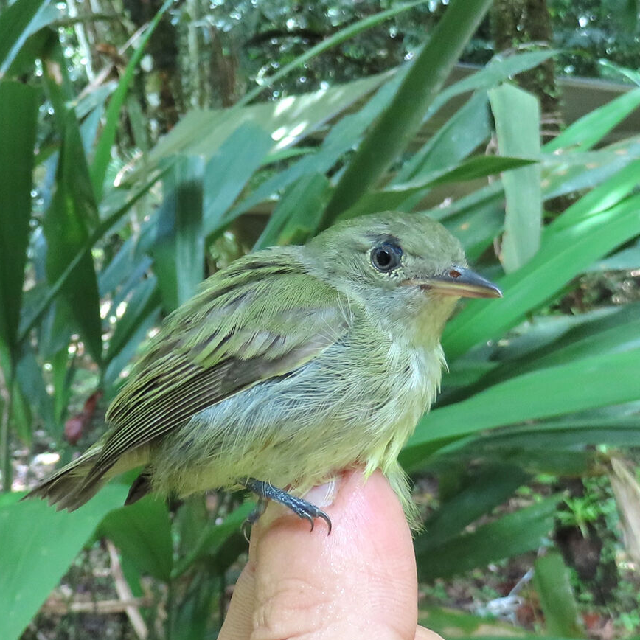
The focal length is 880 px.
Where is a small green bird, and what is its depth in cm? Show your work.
Pixel: (289, 371)
Edge pixels: (51, 503), (462, 265)
Apparent span = √((462 − 51)² + (503 − 265)²) = 475 px
Real span ≈ 6.5 cm
Distance from the camera = focal length × real span / apparent span = 880 × 6.5 / 475 = 12.0 cm
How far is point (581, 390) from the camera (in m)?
0.109
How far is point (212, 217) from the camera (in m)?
0.152
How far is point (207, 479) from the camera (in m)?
0.121
